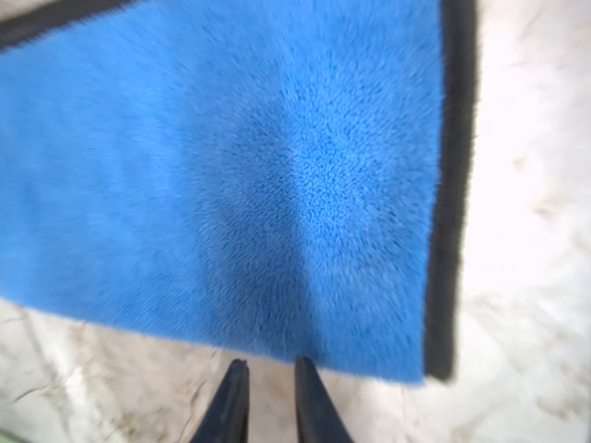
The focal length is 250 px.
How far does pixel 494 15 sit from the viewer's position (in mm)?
84

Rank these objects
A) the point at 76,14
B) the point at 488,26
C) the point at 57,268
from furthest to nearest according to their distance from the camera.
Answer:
1. the point at 57,268
2. the point at 76,14
3. the point at 488,26

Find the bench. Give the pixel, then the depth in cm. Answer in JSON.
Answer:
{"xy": [537, 192], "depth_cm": 9.0}

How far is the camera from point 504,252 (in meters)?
0.095

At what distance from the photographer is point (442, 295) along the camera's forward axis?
0.101 metres

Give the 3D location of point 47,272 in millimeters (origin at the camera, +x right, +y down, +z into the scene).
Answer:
(-159, 30, 144)

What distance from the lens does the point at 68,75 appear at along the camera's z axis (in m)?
0.114

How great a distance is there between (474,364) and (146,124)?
168 mm

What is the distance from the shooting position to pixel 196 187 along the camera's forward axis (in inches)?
4.35

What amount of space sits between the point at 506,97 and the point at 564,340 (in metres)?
0.082

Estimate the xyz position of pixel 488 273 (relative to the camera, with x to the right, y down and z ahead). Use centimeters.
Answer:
(7.0, 1.8, 9.7)

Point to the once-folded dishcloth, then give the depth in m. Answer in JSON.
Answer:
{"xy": [229, 173], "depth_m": 0.107}

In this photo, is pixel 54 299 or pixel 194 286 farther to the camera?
pixel 54 299

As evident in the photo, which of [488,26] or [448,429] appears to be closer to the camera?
[488,26]

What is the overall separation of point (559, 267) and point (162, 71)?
6.50 inches

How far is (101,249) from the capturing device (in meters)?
0.128

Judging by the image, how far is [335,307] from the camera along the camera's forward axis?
109 mm

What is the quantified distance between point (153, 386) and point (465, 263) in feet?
0.593

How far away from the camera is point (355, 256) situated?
103mm
